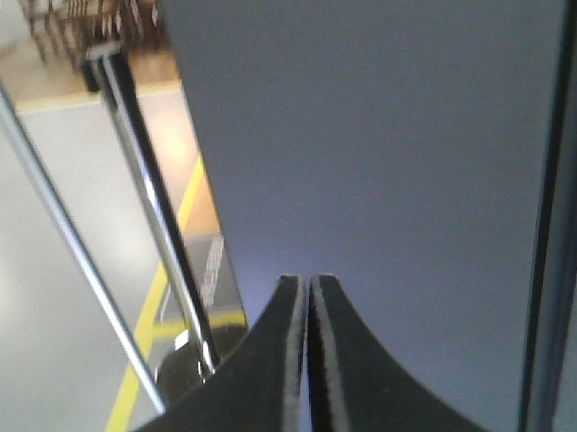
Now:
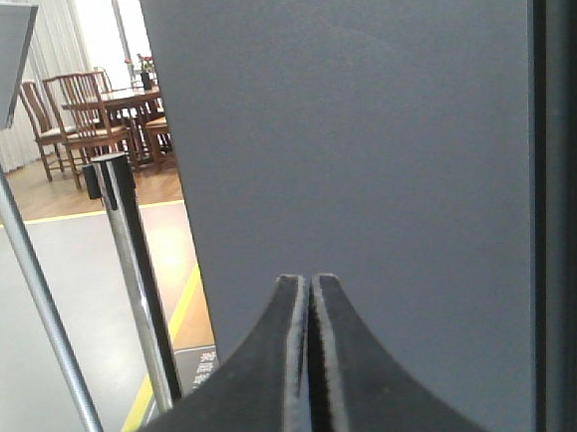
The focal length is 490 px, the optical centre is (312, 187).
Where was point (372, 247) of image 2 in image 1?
[384, 160]
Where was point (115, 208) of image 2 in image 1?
[115, 108]
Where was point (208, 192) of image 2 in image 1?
[214, 104]
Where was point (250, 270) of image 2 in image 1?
[260, 182]
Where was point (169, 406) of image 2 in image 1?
[184, 293]
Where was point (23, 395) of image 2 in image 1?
[43, 277]
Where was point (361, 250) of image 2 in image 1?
[372, 163]
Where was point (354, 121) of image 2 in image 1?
[371, 27]
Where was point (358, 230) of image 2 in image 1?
[370, 143]
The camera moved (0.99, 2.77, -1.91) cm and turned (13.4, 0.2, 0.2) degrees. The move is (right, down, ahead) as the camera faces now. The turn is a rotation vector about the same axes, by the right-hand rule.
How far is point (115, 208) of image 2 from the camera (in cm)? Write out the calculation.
Match in image 1: (115, 108)
Lens distortion: small
Corrected for the turn = (115, 108) rotated by (-13.4, -0.2, -0.2) degrees = (115, 224)
Shift in y = 224 − 208 = 16 px
Pixels from centre = 224 − 187 = 37 px
Depth = (focal length × move down − pixels from centre × move ahead) / shift = (490 × 2.77 − 37 × (-1.91)) / 16 = (1357.3 − (-70.67)) / 16 = 1427.97 / 16 = 89.2 cm
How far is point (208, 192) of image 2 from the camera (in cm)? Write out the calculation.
Match in image 1: (214, 104)
Lens distortion: small
Corrected for the turn = (214, 104) rotated by (-13.4, -0.2, -0.2) degrees = (213, 220)
Shift in y = 220 − 192 = 28 px
Pixels from centre = 220 − 187 = 33 px
Depth = (focal length × move down − pixels from centre × move ahead) / shift = (490 × 2.77 − 33 × (-1.91)) / 28 = (1357.3 − (-63.03)) / 28 = 1420.33 / 28 = 50.7 cm
